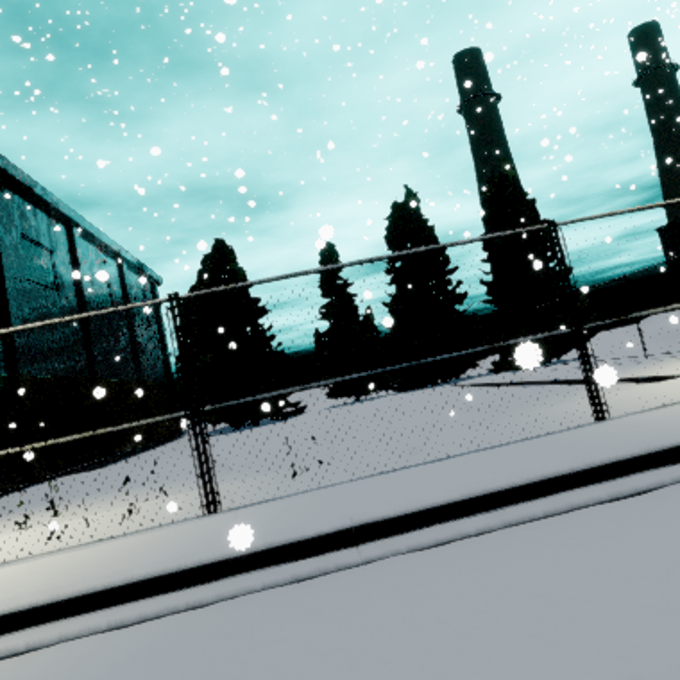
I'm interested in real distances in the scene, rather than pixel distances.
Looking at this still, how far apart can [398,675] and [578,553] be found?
177cm

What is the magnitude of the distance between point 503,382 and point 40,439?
22.4 m

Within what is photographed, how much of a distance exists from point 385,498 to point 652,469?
8.99 feet

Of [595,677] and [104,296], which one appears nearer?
[595,677]

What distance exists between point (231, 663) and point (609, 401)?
841 cm

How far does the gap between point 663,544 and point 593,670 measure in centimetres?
162

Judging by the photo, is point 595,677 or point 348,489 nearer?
point 595,677

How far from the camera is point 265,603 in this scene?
185 inches

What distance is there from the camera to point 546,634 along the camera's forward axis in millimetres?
3164

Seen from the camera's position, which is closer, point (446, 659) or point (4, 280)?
point (446, 659)

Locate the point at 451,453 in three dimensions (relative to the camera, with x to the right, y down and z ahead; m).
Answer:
(1.65, 1.64, 8.31)

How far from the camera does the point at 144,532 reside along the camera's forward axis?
7618mm

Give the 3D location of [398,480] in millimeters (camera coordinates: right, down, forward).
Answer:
(747, 1742, 7196)

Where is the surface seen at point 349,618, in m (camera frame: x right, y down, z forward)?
(0.08, 1.90, 4.02)

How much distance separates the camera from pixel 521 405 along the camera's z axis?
14.2 metres

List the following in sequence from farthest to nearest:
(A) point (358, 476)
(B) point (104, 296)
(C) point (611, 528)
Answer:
(B) point (104, 296)
(A) point (358, 476)
(C) point (611, 528)

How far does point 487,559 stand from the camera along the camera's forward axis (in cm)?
450

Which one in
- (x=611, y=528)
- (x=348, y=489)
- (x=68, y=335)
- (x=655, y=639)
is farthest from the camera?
(x=68, y=335)

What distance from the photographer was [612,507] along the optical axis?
16.6 ft

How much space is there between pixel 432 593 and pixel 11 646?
11.4 ft

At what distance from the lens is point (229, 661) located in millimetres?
3814

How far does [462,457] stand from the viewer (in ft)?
25.6

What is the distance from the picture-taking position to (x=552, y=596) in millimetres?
3622
